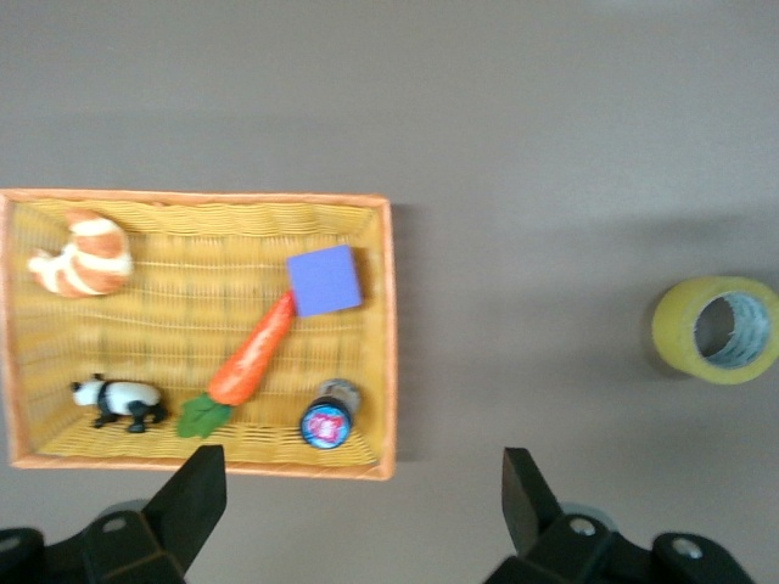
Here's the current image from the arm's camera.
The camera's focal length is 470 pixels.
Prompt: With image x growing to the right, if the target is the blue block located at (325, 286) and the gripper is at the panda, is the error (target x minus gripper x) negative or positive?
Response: positive

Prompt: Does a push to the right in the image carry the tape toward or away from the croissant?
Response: away from

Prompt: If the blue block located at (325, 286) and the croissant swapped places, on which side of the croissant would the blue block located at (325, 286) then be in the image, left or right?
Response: left

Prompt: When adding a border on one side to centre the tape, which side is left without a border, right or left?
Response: left

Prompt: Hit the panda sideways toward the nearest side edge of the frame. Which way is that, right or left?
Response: left

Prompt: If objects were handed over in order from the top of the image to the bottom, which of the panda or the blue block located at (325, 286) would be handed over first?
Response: the blue block

